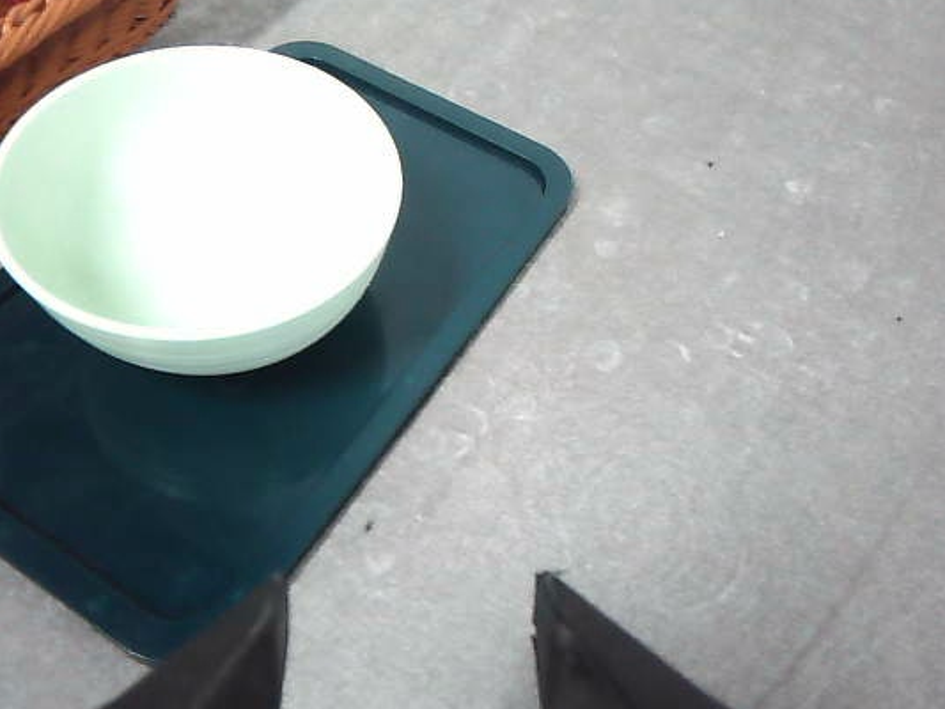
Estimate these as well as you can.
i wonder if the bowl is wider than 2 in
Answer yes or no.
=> Yes.
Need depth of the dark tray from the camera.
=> About 10.6 in.
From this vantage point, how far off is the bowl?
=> About 12.3 in.
